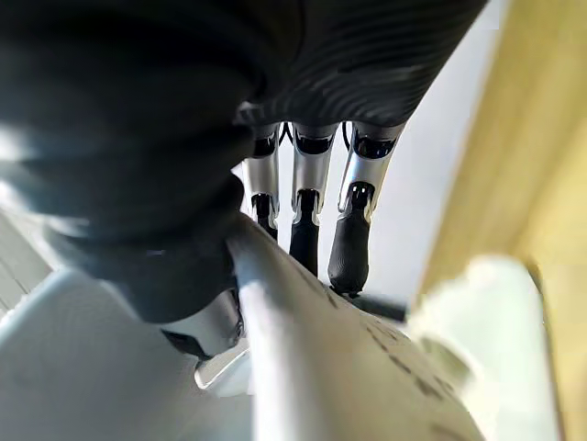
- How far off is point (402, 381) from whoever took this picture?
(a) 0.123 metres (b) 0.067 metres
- b
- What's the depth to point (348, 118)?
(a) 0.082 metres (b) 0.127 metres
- a
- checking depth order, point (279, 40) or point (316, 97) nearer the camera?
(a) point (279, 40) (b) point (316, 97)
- a
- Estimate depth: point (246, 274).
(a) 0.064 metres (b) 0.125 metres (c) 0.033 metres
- a
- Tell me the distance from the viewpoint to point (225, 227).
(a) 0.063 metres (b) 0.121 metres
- a
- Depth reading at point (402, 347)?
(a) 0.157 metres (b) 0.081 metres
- b
